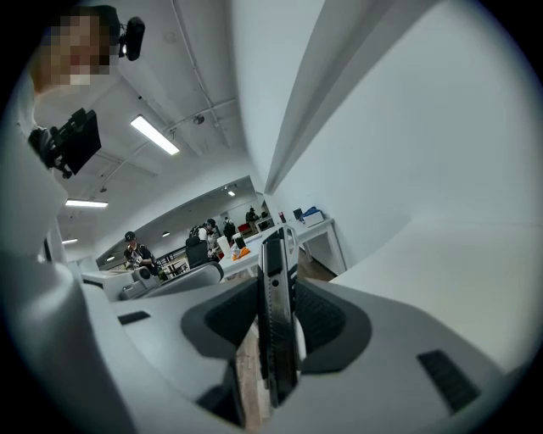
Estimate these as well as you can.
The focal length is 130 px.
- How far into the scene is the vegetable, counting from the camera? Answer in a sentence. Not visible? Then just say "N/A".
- N/A
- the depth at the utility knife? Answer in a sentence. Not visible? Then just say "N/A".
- From the viewpoint of this photo, the utility knife is 0.09 m away.
